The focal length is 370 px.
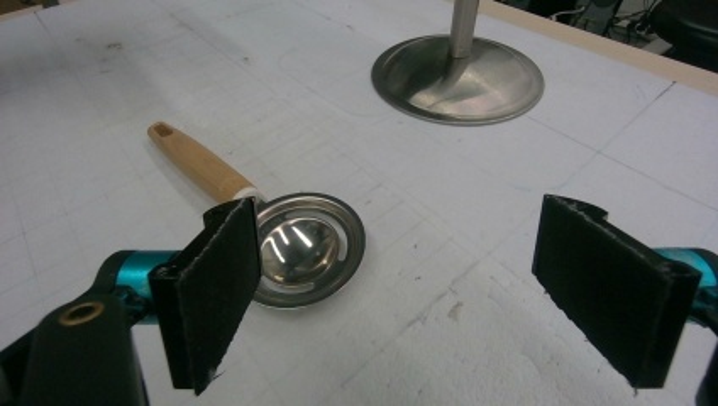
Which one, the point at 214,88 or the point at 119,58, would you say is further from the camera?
the point at 119,58

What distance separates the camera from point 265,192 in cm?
23.8

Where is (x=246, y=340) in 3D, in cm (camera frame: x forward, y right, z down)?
(17.4, -5.3, 6.6)

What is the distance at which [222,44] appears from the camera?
0.382 metres

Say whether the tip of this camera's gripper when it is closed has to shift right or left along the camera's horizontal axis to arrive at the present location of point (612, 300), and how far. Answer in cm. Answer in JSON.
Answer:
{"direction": "right", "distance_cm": 4.3}

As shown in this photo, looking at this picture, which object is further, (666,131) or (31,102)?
(31,102)

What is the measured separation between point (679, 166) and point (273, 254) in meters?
0.262

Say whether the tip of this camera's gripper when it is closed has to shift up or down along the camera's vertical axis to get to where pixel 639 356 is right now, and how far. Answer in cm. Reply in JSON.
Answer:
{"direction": "down", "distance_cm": 2.3}

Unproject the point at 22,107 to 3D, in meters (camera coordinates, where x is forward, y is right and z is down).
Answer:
(0.318, -0.292, -0.083)

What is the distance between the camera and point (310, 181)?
243mm

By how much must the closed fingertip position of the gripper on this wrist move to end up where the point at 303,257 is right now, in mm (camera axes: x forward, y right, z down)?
(77, -37, 22)

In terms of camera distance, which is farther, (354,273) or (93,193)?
(93,193)

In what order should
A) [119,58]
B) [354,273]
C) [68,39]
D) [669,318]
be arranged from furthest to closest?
[68,39] → [119,58] → [354,273] → [669,318]

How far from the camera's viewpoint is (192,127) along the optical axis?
0.288 m

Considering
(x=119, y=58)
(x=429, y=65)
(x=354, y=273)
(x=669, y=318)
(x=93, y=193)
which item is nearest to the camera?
(x=669, y=318)

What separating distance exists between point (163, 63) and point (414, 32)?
25.4 centimetres

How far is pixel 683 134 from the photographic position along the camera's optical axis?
0.846ft

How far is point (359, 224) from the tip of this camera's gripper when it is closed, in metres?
0.091

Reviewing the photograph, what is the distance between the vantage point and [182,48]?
38.0cm

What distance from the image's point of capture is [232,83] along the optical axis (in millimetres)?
329

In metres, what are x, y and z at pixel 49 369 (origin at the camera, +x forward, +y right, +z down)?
(0.048, -0.040, 0.022)

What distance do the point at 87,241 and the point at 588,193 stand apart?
30.4 centimetres

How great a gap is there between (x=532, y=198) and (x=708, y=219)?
9.6 centimetres

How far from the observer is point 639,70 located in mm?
315

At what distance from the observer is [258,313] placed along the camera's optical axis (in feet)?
0.598

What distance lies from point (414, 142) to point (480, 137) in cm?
4.8

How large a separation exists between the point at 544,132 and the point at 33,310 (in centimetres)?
33.0
